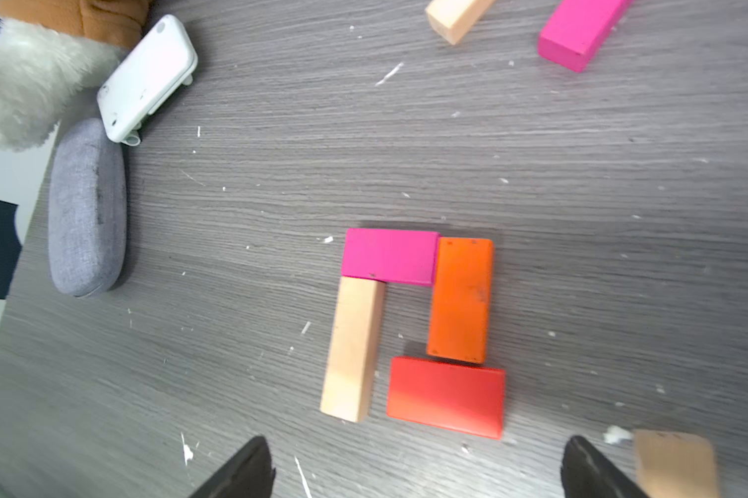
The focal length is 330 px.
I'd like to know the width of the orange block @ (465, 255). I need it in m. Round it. My estimate is 0.03 meters.
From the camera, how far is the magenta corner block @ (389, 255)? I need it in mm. 193 millimeters from the camera.
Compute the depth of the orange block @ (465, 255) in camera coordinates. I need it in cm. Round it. Roughly 18 centimeters.
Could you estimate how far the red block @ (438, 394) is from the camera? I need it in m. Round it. It's roughly 0.17 meters from the lens.
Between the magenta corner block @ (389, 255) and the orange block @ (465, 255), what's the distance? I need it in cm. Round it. Approximately 4 centimeters.
